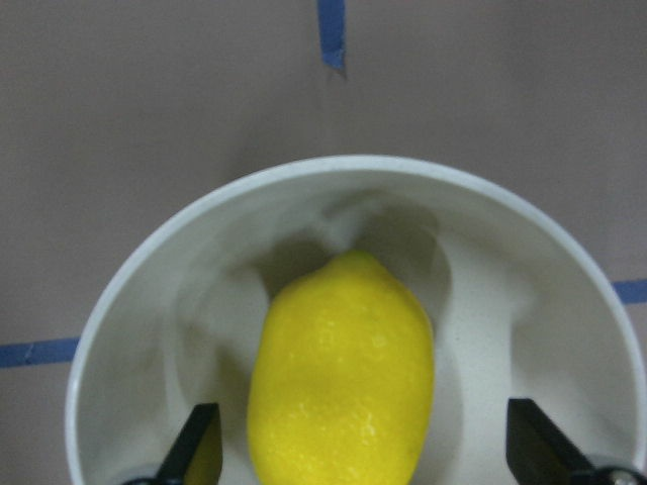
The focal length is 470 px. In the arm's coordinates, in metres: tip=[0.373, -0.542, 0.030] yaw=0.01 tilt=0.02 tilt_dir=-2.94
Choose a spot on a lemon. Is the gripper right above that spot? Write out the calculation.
Lemon: at (344, 379)
Where the gripper would land: (360, 411)
Error right in the picture ≈ -0.006 m
Error up in the picture ≈ 0.022 m
Picture right, in the arm's axes = (cos(yaw), sin(yaw)) = (cos(0.01), sin(0.01)) = (1.000, 0.010)
Picture up, in the arm's axes = (-sin(yaw), cos(yaw)) = (-0.010, 1.000)
Move = error right · picture right + error up · picture up = -0.006 · (1.000, 0.010) + 0.022 · (-0.010, 1.000) = (-0.006, 0.022) m
New position = tip + move = (0.373, -0.542) + (-0.006, 0.022) = (0.367, -0.520) m
Distance to move = √((-0.006)² + 0.022²) = 0.023 m
Lined up (within 0.02 m)? 0.023 ≥ 0.02, so no
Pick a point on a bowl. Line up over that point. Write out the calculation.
Bowl: at (132, 303)
Where the gripper would land: (360, 411)
Error right in the picture ≈ -0.062 m
Error up in the picture ≈ 0.046 m
Picture right, in the arm's axes = (cos(yaw), sin(yaw)) = (cos(0.01), sin(0.01)) = (1.000, 0.010)
Picture up, in the arm's axes = (-sin(yaw), cos(yaw)) = (-0.010, 1.000)
Move = error right · picture right + error up · picture up = -0.062 · (1.000, 0.010) + 0.046 · (-0.010, 1.000) = (-0.062, 0.045) m
New position = tip + move = (0.373, -0.542) + (-0.062, 0.045) = (0.311, -0.497) m
Distance to move = √((-0.062)² + 0.045²) = 0.077 m
Lined up already (within 0.02 m)? 0.077 ≥ 0.02, so no
